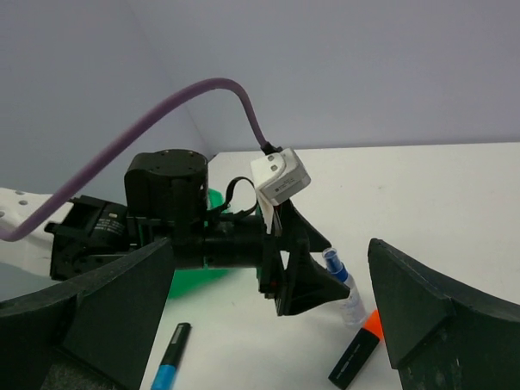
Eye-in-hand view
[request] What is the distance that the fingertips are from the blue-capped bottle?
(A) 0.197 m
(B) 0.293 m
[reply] B
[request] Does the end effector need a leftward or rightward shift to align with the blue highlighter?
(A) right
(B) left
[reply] B
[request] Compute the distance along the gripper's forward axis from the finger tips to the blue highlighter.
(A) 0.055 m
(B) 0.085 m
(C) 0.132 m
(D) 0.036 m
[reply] D
